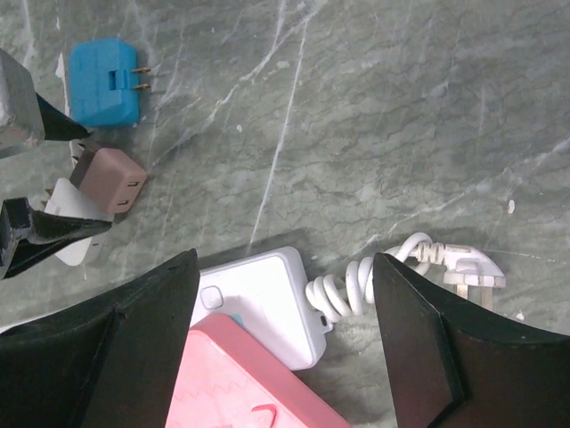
### Which edge should a side-to-side scan start from, left or right, if the pink adapter at <240, 391> is meant to come after the brown USB adapter at <109, 177>?
left

### Which way should the brown USB adapter at <109, 177> be pushed to move it toward the middle of the photo, right or left?
right

### Say the white adapter at <69, 204> is blown rightward. Does it drift toward the edge or the middle of the image?
the middle

### Turn this photo 90° to the right: does the blue folding extension socket end up below or above the pink adapter at <240, 391>?
above

### To make more packing room between the gripper and the blue folding extension socket, which direction should the blue folding extension socket be pushed, as seen from the camera, right or left?
left

